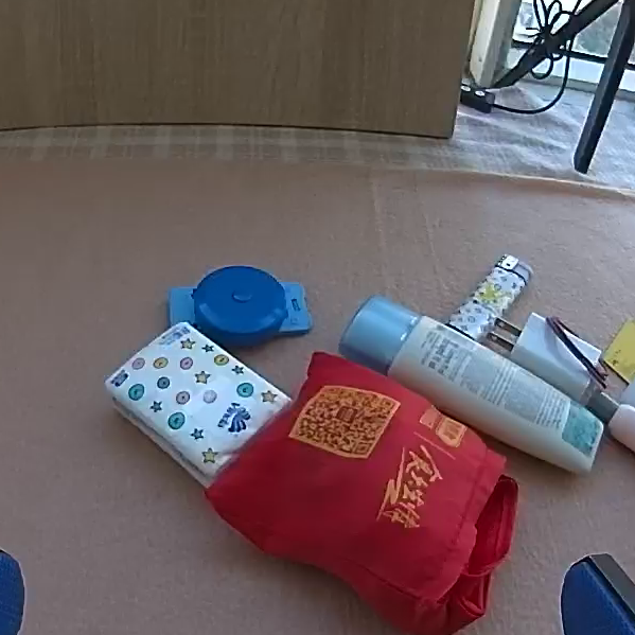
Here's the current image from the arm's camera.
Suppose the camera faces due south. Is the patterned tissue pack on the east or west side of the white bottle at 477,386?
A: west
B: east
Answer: B
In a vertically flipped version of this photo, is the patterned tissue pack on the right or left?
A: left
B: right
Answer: A
